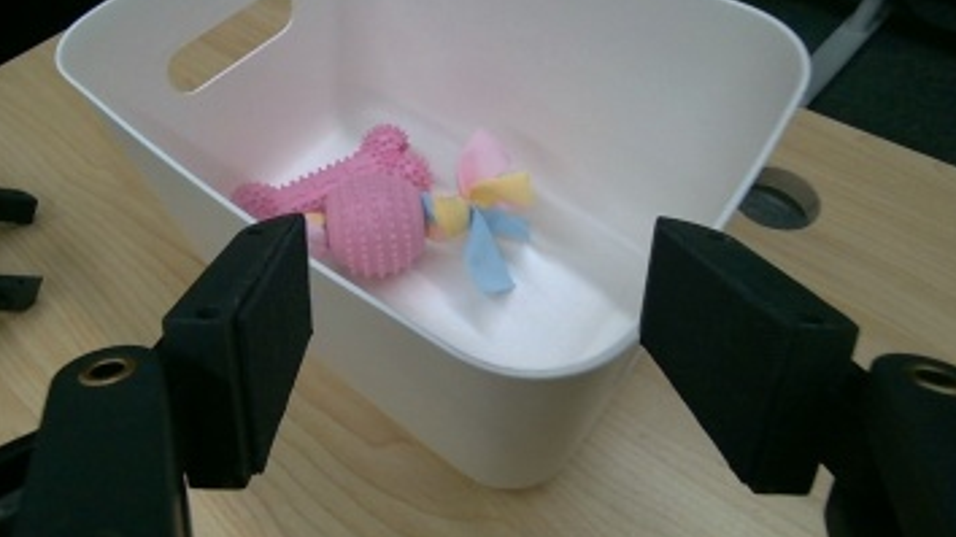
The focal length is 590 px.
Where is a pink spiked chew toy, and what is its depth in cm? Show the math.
Location: (376, 217)
Endpoints: (375, 174), (375, 276)
Apparent size = 276 - 174 = 102 px
Actual size: about 5.5 cm
Distance = focal length * actual size / apparent size = 590 * 5.5 / 102 = 31.8 cm
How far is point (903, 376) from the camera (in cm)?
6.3
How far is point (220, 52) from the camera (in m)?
0.475
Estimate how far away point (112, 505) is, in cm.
4.8
